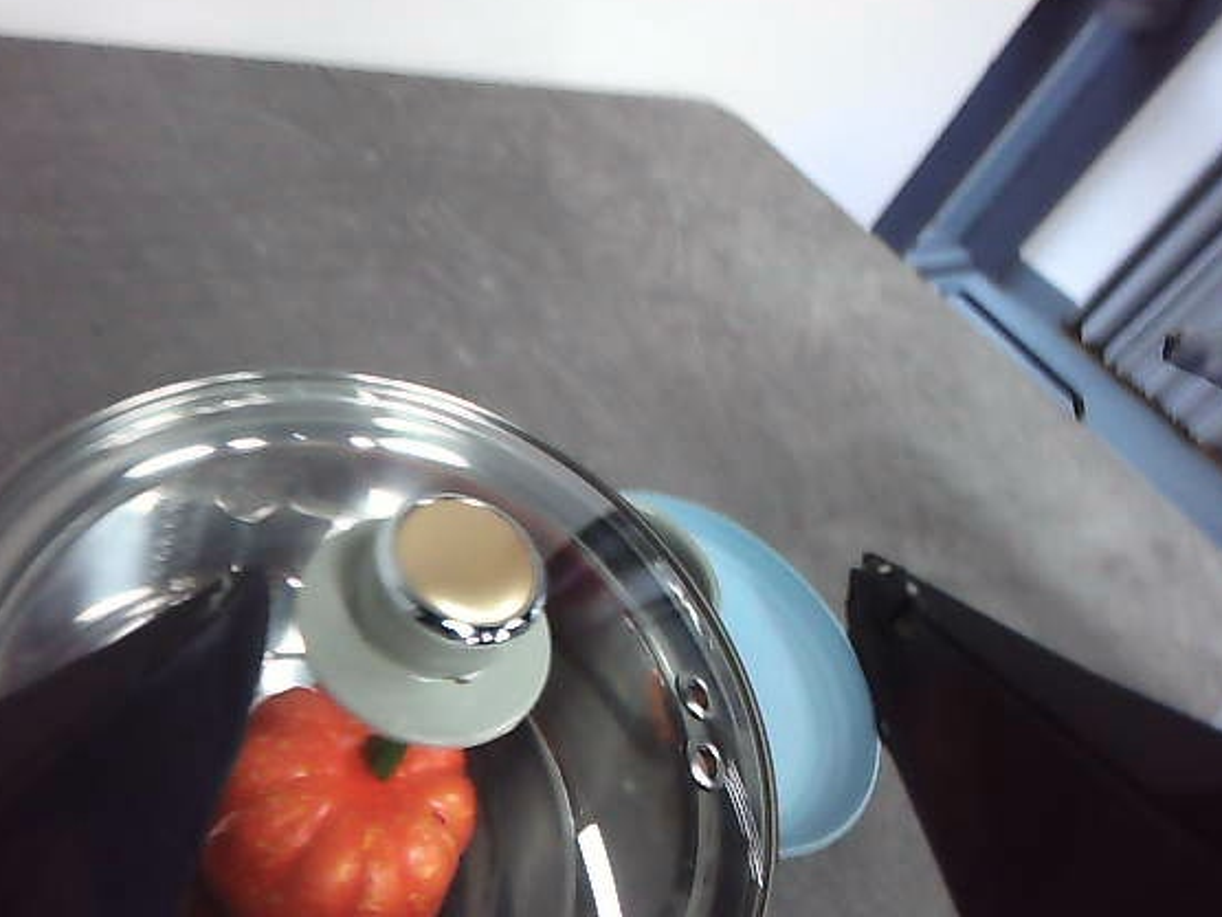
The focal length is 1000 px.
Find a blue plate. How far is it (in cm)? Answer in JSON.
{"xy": [790, 641], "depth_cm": 55.9}
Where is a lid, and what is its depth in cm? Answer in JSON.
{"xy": [651, 753], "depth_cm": 33.9}
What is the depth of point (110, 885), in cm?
9.2
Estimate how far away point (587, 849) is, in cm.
35.0
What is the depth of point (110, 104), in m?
0.661
